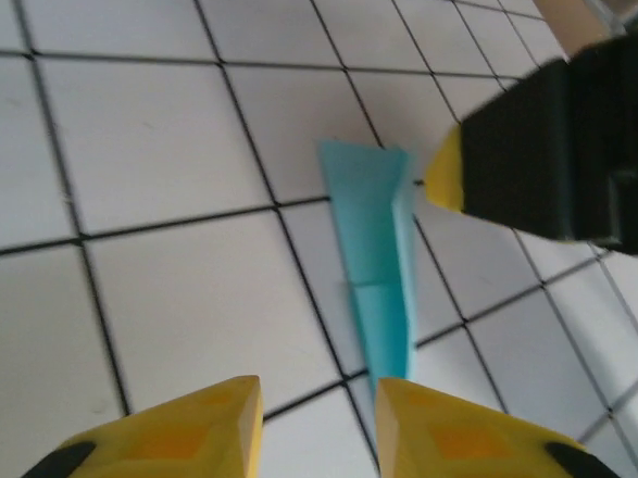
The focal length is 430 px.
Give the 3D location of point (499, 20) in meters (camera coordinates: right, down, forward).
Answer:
(0.208, -0.252, 0.496)

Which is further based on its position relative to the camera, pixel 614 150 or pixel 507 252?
pixel 507 252

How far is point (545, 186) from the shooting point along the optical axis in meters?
0.139

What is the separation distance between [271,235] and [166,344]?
0.078 metres

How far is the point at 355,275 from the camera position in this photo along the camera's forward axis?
0.812 feet

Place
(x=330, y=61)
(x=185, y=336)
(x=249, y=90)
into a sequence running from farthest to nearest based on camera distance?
(x=330, y=61), (x=249, y=90), (x=185, y=336)

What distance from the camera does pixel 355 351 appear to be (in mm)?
228

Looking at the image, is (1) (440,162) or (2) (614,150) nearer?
(2) (614,150)

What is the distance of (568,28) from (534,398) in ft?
1.773

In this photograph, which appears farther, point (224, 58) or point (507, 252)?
point (507, 252)

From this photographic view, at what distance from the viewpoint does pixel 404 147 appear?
1.039 feet

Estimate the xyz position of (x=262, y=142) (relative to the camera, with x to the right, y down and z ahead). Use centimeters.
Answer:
(-3.3, -5.7, 25.4)

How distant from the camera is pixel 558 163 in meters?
0.137

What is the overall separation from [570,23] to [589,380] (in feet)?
1.660

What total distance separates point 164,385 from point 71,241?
0.240ft

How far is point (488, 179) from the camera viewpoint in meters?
0.153

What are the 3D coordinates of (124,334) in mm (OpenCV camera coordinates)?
(-81, 40, 177)

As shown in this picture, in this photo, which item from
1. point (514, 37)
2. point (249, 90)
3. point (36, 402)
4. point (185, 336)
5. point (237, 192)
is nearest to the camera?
point (36, 402)

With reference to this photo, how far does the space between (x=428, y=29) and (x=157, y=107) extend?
0.952 feet

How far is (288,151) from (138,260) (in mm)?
112

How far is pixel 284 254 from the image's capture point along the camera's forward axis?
0.230 meters

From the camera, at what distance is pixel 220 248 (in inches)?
8.40

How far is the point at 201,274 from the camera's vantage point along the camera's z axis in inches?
8.01
